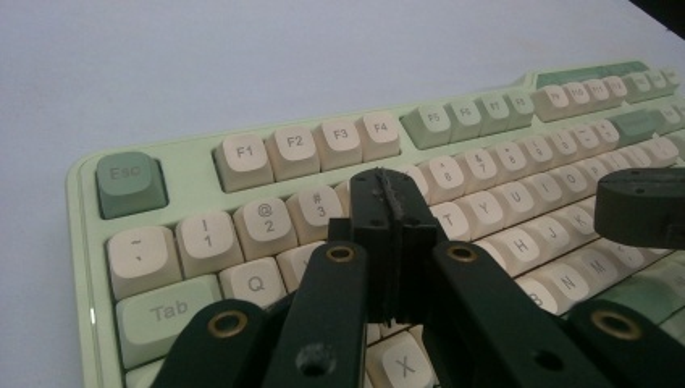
Query: How far away does the keyboard at pixel (283, 154) sit from the point where this was shot?
Result: 5.0 inches
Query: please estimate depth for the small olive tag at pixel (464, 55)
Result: This image doesn't seem to have a small olive tag in it.
